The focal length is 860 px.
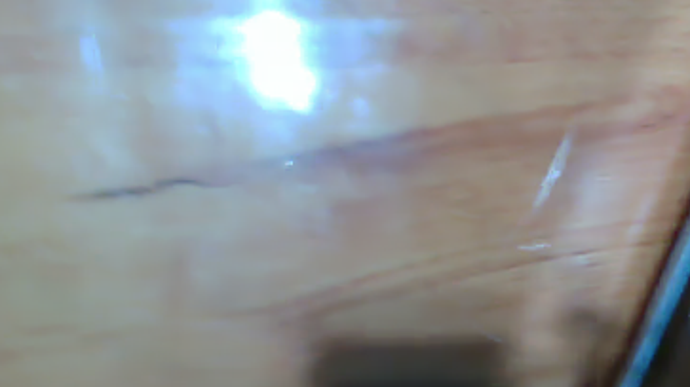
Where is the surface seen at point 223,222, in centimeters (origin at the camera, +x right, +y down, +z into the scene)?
(-5.7, 1.4, 42.0)

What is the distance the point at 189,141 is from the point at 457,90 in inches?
5.13

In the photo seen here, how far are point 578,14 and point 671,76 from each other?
0.059m

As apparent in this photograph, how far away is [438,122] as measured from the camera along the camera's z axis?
425mm

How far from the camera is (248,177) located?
420 mm

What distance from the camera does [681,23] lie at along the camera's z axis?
16.97 inches

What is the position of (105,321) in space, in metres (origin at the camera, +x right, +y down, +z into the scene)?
(-0.111, 0.060, 0.418)

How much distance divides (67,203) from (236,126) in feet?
0.275

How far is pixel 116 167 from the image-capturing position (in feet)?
1.365

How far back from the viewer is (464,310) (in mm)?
428

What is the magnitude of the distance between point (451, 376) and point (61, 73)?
23.3 cm

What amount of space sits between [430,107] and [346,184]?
0.056 m

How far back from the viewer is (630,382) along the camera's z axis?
1.302 ft

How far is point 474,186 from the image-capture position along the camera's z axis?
42.7cm

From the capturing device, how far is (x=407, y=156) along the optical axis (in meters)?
0.424

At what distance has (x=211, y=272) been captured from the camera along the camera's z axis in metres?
0.420

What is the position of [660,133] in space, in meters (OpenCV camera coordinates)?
(0.163, -0.032, 0.432)

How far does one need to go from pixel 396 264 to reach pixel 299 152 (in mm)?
72
